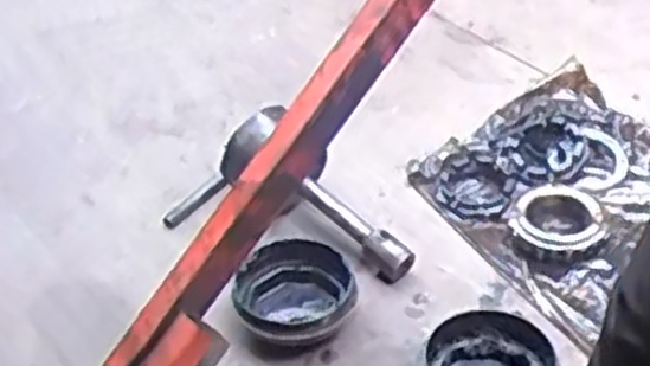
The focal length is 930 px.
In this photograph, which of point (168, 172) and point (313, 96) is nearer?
point (313, 96)

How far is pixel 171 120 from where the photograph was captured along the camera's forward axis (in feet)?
5.324

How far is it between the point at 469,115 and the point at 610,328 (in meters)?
0.923

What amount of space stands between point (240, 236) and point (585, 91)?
0.867 metres

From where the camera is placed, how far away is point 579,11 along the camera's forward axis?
1.816 m

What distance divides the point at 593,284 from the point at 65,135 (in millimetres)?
902

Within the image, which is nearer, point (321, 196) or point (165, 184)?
point (321, 196)

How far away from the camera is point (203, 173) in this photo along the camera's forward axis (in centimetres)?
146.4

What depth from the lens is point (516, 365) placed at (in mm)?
1148

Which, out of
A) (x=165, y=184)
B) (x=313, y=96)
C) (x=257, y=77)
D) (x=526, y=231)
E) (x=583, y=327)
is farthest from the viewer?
(x=257, y=77)

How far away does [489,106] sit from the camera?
1.576 meters

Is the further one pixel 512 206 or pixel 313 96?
pixel 512 206

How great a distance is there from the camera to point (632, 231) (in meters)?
1.334

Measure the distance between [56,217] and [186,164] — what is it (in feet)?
0.722

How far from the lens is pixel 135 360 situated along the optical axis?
891 mm

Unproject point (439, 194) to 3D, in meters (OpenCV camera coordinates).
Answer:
(0.174, 0.019, 1.411)

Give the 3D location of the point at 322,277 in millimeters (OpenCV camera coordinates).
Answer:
(-4, 131, 1278)

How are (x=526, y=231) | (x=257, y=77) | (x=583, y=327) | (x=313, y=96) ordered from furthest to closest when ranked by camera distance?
(x=257, y=77)
(x=526, y=231)
(x=583, y=327)
(x=313, y=96)

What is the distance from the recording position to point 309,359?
1.189 meters

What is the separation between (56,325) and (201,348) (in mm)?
452

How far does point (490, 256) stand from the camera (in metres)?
1.317

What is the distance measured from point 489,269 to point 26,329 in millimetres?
641

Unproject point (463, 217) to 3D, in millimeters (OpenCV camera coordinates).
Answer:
(205, 52, 1379)
